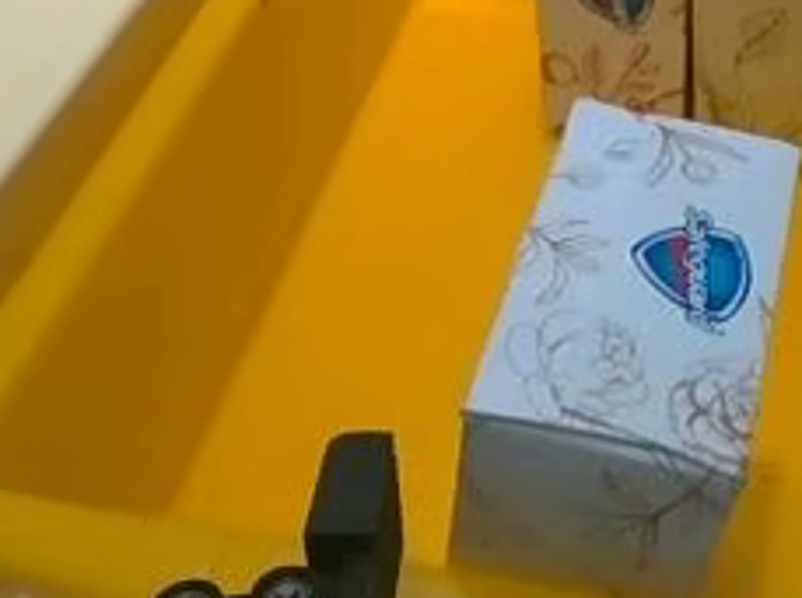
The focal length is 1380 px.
1. Is the carton at (614,396) more than 2in wide, edge to edge? Write 1 for yes and 0 for no.
0
2. What is the true length of the carton at (614,396), not its size in pixels?
2.6in
